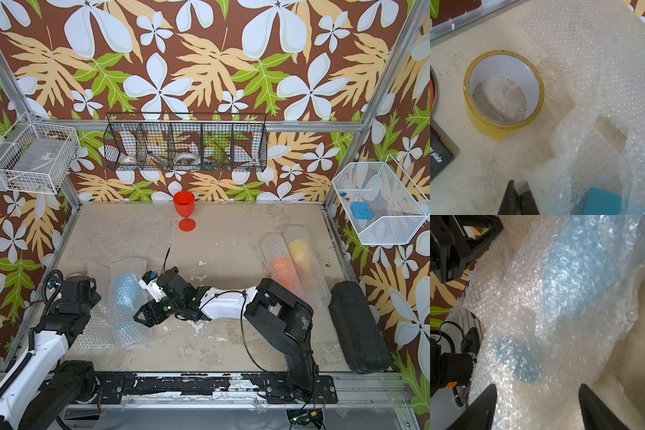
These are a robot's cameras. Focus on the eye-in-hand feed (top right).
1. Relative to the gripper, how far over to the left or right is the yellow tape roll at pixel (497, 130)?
2.0 centimeters left
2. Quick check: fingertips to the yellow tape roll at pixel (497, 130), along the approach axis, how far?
5.8 centimeters
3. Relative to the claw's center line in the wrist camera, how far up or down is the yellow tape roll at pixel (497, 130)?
0.3 centimeters up
